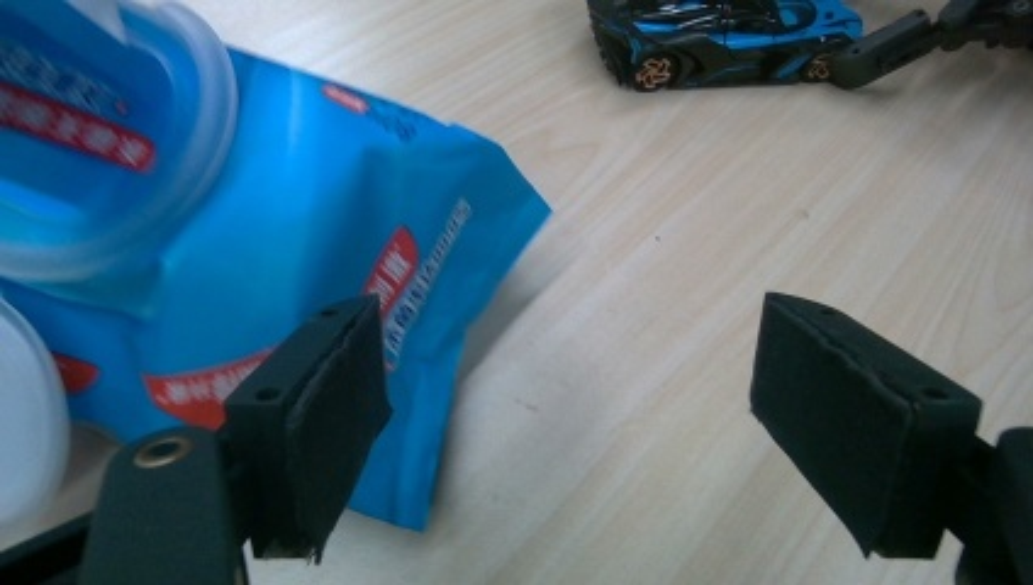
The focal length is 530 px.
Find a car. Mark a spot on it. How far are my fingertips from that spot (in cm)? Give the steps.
Where the fingertips would meet: pixel (561, 327), depth ≈ 11.4 cm
Car: pixel (676, 42), depth ≈ 24.0 cm
Forward = object depth − fingertip depth = 24.0 − 11.4 = 12.6 cm
Right of the fingertips ≈ 6.3 cm
Down from the fingertips ≈ -12.2 cm
Distance = √(forward² + right² + down²) = √(12.6² + 6.3² + (-12.2)²) = 18.6 cm
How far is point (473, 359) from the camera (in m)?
0.187
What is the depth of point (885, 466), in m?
0.066
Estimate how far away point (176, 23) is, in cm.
13.1
